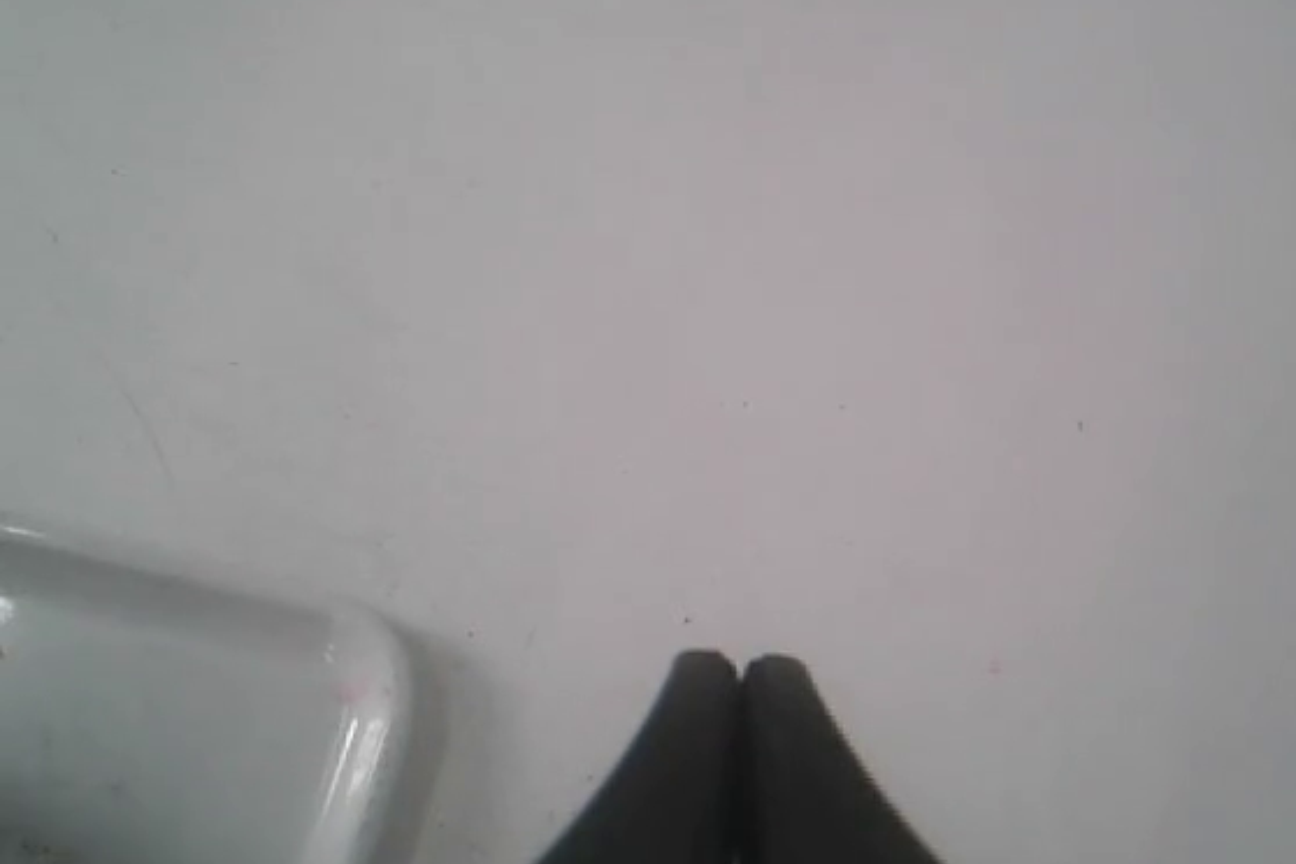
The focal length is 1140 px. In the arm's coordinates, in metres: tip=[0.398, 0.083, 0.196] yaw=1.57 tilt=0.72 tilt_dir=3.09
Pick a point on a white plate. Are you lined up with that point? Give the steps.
White plate: pixel (203, 725)
Spot straight below the gripper: (683, 823)
Offset right in the image ≈ -0.125 m
Offset up in the image ≈ 0.022 m
Image right, in the arm's axes = (cos(yaw), sin(yaw)) = (cos(1.57), sin(1.57)) = (0.001, 1.000)
Image up, in the arm's axes = (-sin(yaw), cos(yaw)) = (-1.000, 0.001)
Move = offset right * image right + offset up * image up = -0.125 * (0.001, 1.000) + 0.022 * (-1.000, 0.001) = (-0.022, -0.125) m
Goal = tip + move = (0.398, 0.083) + (-0.022, -0.125) = (0.376, -0.042) m
Length of the move = sqrt((-0.022)^2 + (-0.125)^2) = 0.127 m
Lined up (within 0.02 m)? 0.127 >= 0.02, so no
